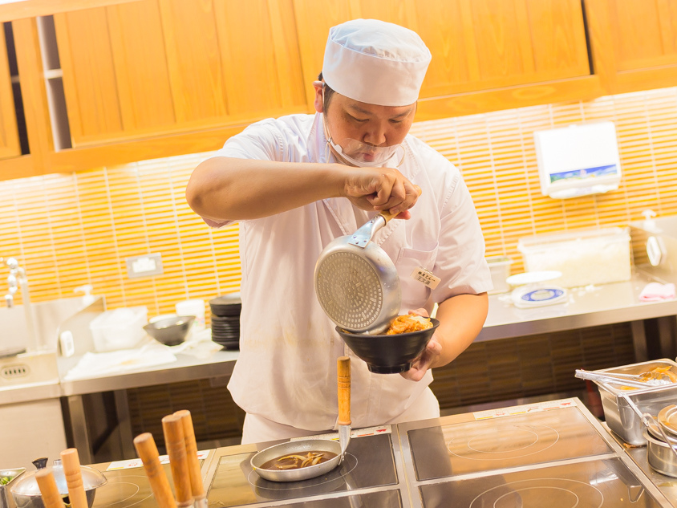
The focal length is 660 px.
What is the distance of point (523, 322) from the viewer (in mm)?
2444

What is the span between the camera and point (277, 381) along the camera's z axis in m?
1.52

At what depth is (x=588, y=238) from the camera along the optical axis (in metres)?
2.96

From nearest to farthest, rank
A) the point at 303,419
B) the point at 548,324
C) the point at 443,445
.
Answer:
1. the point at 443,445
2. the point at 303,419
3. the point at 548,324

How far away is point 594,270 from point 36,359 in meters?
2.33

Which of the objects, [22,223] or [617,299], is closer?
[617,299]

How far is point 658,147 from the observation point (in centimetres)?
306

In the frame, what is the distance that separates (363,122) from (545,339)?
2.16 meters

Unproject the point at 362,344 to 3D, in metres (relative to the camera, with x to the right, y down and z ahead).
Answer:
(0.04, 0.15, 1.10)

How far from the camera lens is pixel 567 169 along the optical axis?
294cm

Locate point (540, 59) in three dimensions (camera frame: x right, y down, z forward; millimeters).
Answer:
(824, -793, 2682)

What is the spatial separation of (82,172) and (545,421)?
2.48m

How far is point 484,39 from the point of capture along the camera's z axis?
8.78ft

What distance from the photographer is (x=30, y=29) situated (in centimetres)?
272

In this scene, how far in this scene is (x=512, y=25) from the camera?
266 cm

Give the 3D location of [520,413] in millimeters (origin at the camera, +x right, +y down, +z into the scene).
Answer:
(390, 343, 1411)

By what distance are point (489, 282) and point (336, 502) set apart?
701 mm

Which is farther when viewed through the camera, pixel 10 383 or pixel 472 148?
pixel 472 148

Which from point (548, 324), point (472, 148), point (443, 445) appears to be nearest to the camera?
point (443, 445)

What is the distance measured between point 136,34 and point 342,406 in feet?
6.84

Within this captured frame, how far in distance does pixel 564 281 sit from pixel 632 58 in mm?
966

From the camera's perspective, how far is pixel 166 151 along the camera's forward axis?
8.92 ft

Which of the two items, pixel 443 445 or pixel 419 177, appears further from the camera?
pixel 419 177
